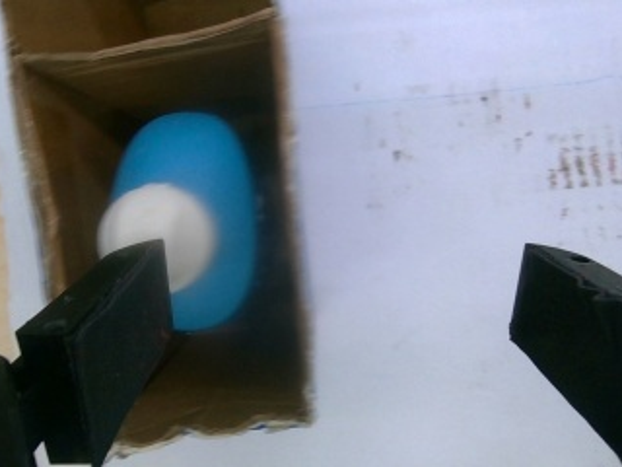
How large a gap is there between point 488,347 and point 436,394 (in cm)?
5.3

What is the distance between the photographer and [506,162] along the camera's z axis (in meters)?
0.317

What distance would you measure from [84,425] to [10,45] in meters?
0.146

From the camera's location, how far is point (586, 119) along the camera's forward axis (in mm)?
317

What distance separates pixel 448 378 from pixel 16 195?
365 millimetres

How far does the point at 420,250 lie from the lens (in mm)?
319

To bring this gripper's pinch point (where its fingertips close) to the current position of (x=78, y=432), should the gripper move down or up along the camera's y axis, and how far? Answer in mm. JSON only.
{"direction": "down", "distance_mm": 23}

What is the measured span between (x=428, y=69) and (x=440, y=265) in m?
0.146

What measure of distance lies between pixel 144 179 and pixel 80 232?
5.3 centimetres

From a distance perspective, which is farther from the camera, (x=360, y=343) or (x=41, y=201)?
(x=360, y=343)

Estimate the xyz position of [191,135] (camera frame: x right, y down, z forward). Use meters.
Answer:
(-0.045, -0.037, 0.156)

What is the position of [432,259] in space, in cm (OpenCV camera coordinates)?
(9.1, 2.0, 32.0)

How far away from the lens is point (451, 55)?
1.026 feet

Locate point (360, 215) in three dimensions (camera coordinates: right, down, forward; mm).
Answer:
(36, -14, 317)

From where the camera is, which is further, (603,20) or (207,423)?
(603,20)

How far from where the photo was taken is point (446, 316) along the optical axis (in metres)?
0.322

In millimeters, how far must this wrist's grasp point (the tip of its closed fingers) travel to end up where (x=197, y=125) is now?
84

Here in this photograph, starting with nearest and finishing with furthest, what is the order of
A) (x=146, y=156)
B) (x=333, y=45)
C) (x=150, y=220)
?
1. (x=150, y=220)
2. (x=146, y=156)
3. (x=333, y=45)

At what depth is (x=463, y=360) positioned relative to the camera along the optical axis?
324 millimetres

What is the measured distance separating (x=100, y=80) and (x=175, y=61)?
3.7cm

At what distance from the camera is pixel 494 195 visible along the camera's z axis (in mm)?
318

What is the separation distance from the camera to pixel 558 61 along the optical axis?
314 mm

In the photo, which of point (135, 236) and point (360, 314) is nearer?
point (135, 236)

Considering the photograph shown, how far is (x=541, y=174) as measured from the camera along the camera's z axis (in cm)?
31.8

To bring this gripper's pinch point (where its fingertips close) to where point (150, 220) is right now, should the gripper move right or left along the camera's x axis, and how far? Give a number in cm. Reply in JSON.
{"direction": "left", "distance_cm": 5.0}

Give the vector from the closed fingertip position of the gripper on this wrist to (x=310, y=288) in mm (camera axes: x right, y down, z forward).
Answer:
(-7, 34, 205)

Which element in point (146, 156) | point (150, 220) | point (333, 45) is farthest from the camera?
point (333, 45)
